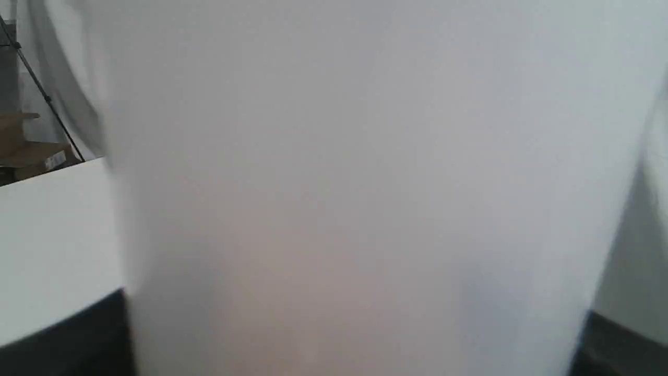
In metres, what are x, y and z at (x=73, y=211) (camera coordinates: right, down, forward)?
(-0.410, 0.054, 0.733)

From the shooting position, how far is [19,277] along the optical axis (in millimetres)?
575

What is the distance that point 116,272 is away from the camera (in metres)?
0.60

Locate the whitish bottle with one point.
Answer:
(355, 183)

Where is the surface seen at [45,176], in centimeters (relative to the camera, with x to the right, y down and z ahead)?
(-51.4, 0.0, 83.2)

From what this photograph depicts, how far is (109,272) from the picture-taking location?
602mm

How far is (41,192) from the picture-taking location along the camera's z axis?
77.7 centimetres

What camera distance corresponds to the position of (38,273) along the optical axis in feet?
1.92

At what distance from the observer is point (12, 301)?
1.755 feet

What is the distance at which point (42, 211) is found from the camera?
28.54 inches

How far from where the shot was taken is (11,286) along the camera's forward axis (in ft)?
1.83
